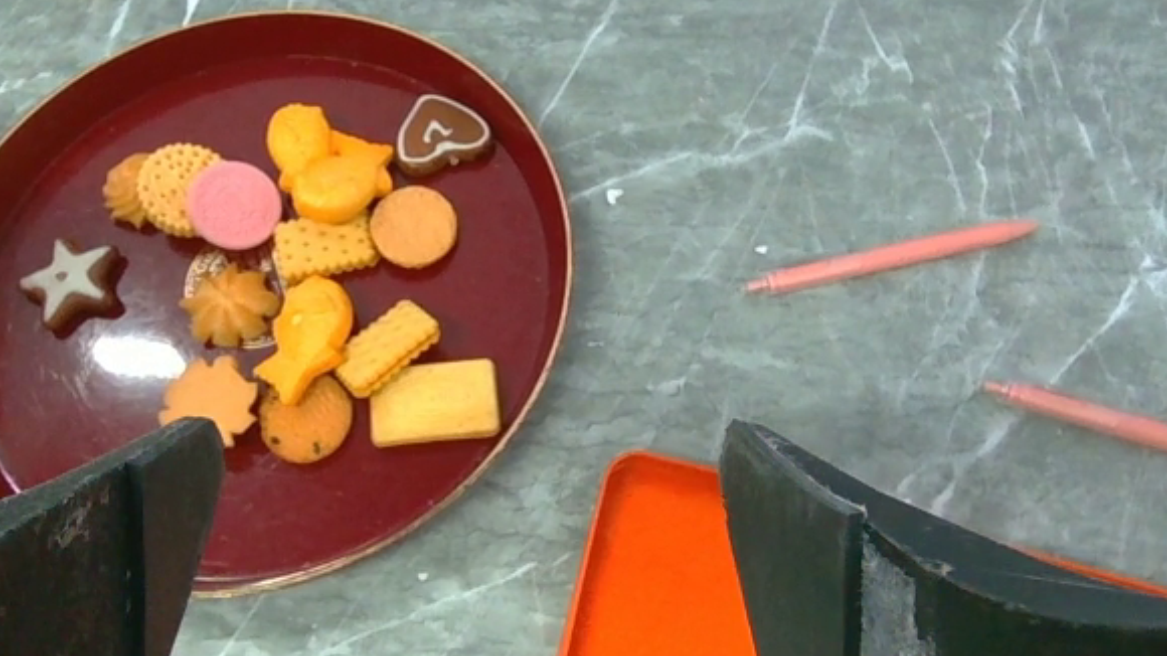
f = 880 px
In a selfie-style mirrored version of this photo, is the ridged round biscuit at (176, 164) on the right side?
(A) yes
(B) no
(A) yes
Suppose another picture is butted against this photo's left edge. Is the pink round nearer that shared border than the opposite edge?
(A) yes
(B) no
(A) yes
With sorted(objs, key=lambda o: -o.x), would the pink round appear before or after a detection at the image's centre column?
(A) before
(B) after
(B) after
